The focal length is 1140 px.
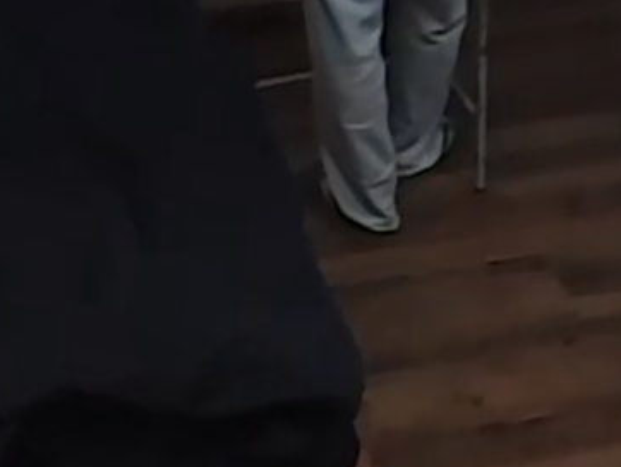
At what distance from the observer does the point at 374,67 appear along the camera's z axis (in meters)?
2.117

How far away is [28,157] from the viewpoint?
1.086 metres

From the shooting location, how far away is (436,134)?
7.969 feet

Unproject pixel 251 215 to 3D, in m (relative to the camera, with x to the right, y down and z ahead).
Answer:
(-0.061, -0.018, 1.177)

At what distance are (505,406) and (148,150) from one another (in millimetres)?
1062

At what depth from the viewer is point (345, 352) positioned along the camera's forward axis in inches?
34.63

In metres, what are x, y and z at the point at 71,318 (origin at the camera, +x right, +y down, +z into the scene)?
(-0.167, 0.059, 0.788)

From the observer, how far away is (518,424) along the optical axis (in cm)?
197.6

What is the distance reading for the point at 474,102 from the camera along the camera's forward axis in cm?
245.8

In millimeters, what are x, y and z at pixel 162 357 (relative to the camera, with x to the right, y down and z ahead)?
(-102, 86, 783)

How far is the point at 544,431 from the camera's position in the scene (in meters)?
1.971

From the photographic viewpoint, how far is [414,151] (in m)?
2.428

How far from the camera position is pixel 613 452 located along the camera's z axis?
194.3 cm

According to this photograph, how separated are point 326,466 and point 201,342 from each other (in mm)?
125

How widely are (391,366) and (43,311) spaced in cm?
126.9

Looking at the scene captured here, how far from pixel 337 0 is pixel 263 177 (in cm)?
85.5

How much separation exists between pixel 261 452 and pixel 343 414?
0.204ft
